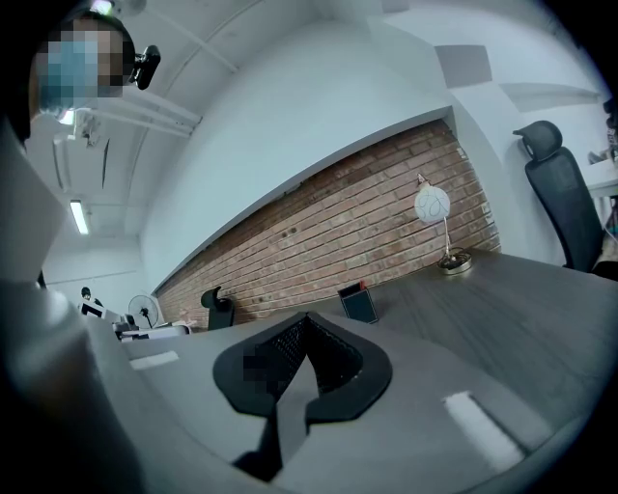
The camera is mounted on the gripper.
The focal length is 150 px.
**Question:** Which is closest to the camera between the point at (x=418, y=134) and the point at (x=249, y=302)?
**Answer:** the point at (x=418, y=134)

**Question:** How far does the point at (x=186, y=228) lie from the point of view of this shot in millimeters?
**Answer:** 1186mm

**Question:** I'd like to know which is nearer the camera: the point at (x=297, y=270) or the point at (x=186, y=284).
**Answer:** the point at (x=297, y=270)

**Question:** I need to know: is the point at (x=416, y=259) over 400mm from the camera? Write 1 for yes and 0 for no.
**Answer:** 1

